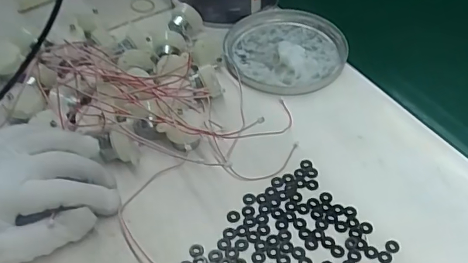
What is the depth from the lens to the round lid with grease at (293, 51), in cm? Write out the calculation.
Opposite edges: (223, 51), (349, 51)
Real size across the line of sight ≈ 13.6 cm
Apparent size = 349 − 223 = 126 px
Focal length ≈ 450 px
Depth = focal length × real size / apparent size = 450 × 13.6 / 126 = 48.6 cm
